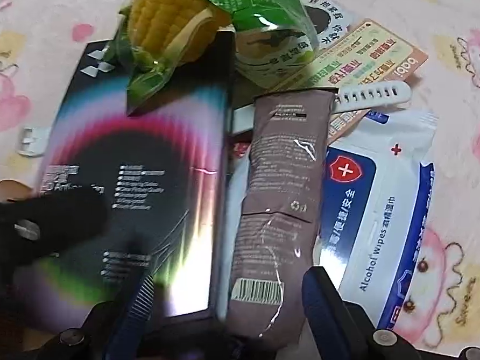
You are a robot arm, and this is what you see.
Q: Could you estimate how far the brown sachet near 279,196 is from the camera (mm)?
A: About 139 millimetres.
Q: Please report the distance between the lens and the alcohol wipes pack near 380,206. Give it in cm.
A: Maybe 14.8 centimetres.
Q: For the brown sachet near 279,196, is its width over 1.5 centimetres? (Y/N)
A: Y.
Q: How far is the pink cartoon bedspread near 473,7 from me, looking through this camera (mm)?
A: Estimated at 230 millimetres.
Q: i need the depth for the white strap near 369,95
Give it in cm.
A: The white strap near 369,95 sits about 18.0 centimetres away.
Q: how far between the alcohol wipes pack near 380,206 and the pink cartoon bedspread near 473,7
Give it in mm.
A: Looks like 275 millimetres.
